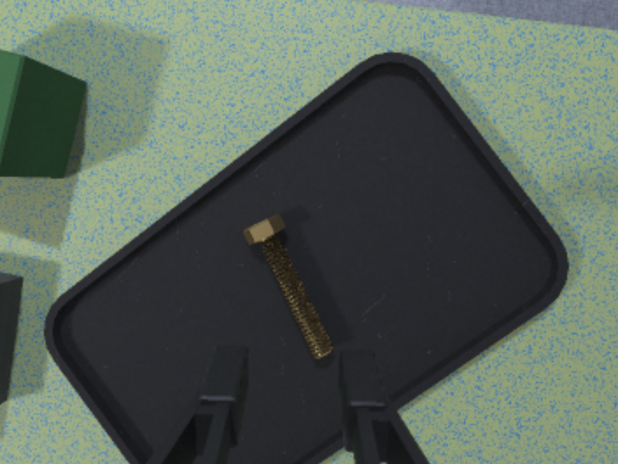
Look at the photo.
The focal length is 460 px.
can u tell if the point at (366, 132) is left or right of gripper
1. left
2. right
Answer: 2
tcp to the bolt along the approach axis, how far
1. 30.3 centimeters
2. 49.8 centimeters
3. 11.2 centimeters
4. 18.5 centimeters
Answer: 3
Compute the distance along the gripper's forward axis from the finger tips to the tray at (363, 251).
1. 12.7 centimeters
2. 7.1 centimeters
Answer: 1
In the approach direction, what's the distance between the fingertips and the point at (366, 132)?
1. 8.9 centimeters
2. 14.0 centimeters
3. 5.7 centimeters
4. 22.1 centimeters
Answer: 2
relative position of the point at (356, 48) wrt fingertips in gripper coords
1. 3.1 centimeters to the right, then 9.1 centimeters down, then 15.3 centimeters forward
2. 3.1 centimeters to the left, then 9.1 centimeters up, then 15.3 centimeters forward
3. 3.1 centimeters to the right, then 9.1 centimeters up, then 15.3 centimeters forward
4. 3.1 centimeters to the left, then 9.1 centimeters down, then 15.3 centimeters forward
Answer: 3
